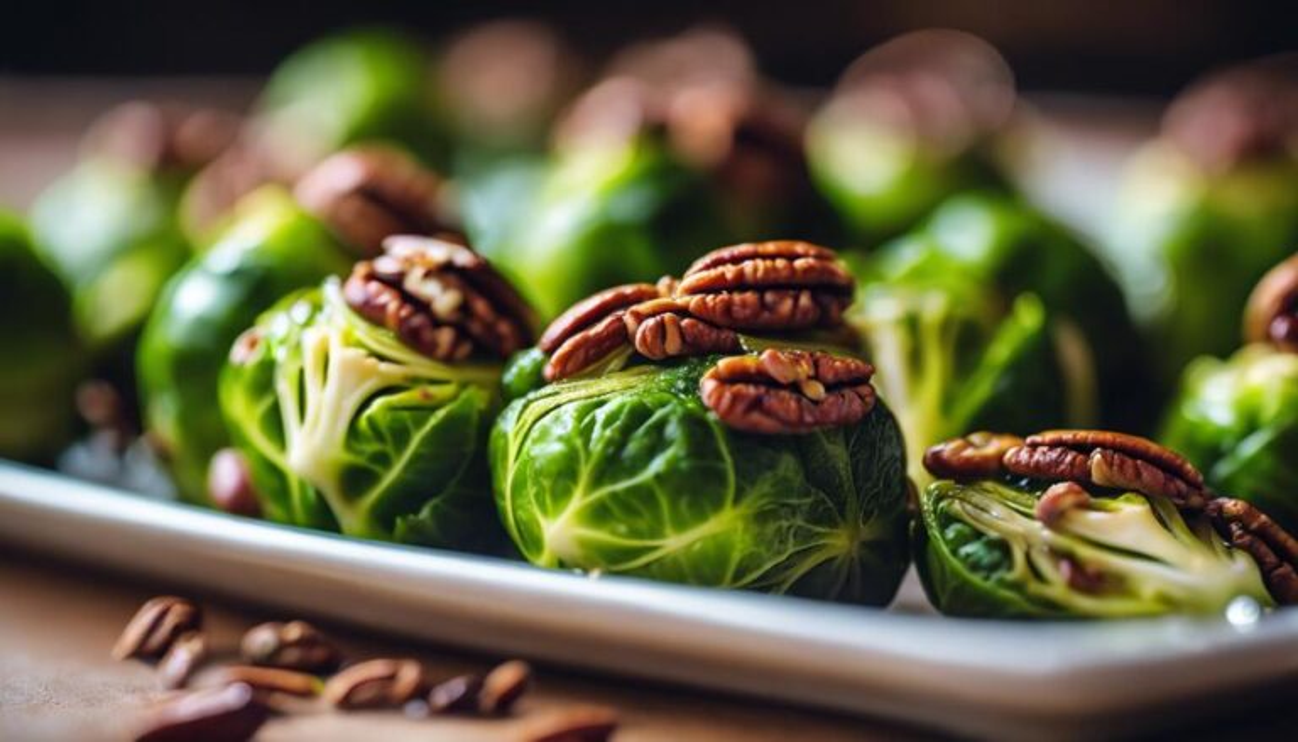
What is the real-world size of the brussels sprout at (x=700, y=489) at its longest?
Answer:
41 millimeters
